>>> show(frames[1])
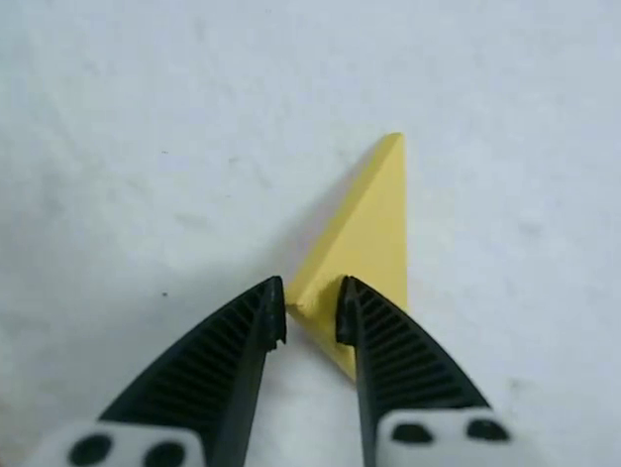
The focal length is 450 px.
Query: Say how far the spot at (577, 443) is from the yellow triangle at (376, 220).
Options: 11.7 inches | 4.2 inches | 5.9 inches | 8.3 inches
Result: 4.2 inches
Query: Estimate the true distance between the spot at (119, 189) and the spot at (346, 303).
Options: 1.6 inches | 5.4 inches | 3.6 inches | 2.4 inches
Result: 3.6 inches
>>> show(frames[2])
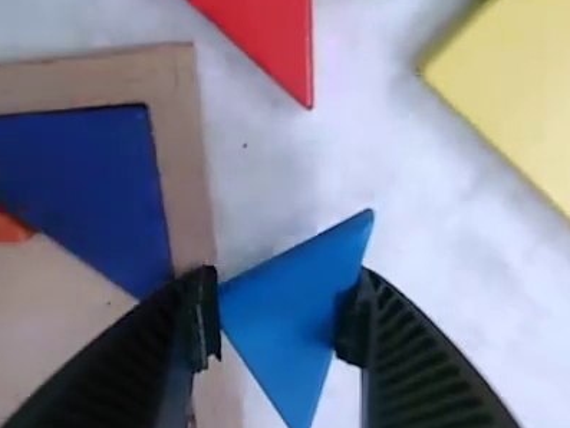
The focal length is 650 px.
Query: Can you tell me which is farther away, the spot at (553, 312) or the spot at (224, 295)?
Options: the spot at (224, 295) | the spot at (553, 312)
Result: the spot at (553, 312)
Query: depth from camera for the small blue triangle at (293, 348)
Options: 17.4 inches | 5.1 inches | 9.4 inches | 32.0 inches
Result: 5.1 inches
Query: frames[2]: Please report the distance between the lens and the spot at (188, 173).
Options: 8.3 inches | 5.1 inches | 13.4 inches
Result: 5.1 inches
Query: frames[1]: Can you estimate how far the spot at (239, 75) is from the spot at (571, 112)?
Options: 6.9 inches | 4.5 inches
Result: 4.5 inches
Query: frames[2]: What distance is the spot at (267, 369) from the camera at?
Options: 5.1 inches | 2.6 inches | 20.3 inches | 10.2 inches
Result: 5.1 inches
